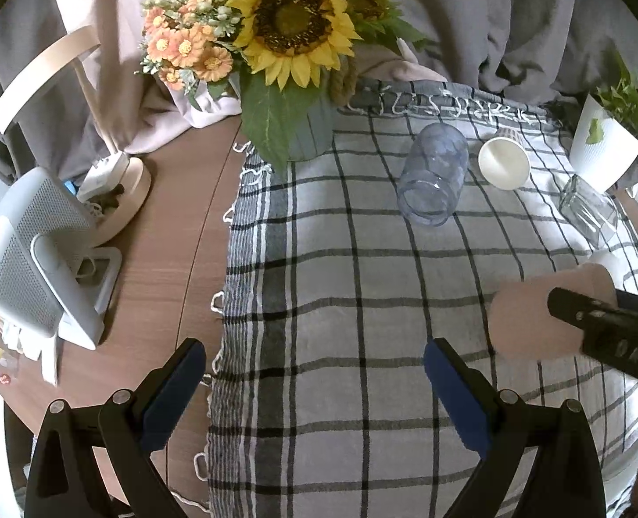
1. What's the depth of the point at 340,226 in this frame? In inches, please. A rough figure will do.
11in.
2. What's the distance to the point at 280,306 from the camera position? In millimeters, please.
241mm.
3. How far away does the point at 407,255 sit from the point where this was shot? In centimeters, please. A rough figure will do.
26cm.
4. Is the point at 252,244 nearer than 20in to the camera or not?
Yep.
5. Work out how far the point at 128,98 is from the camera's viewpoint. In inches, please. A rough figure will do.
14in.
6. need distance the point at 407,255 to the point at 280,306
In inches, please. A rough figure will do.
5in.
